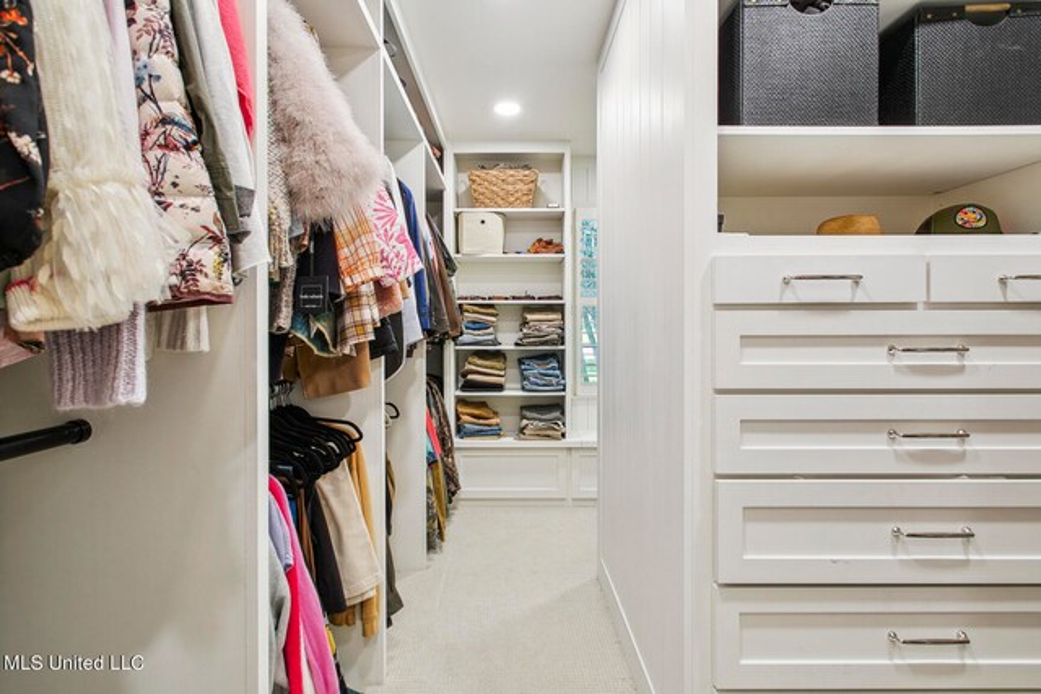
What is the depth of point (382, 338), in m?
1.501
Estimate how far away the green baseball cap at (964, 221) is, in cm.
129.4
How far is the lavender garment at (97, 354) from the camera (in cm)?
61.6
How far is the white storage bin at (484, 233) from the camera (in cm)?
339.8
